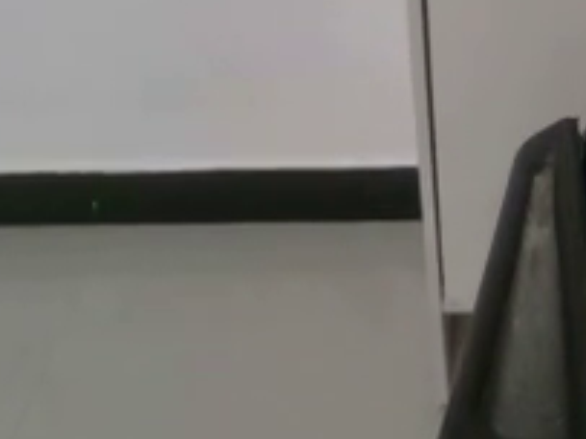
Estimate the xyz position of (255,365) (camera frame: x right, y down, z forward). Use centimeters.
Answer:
(-3.1, 13.5, 91.6)

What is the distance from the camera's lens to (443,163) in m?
0.632

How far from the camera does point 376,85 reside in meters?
0.927

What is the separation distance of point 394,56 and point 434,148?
0.289 metres

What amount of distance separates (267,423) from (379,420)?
0.099m

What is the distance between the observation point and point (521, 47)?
22.34 inches

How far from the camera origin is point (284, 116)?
967 mm

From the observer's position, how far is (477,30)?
56.2cm

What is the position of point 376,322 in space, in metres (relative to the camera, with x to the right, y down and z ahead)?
(0.082, 0.099, 0.926)

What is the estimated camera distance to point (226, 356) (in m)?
0.930

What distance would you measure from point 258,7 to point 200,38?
0.068 meters

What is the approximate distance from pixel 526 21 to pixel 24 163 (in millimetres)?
645

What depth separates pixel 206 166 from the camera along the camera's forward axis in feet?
3.350

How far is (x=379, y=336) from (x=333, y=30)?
292mm

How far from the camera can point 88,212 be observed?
1071 mm

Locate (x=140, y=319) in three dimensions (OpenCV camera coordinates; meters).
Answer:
(-0.143, 0.096, 0.980)

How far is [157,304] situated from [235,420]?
16.7 cm

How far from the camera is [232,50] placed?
92.4 centimetres
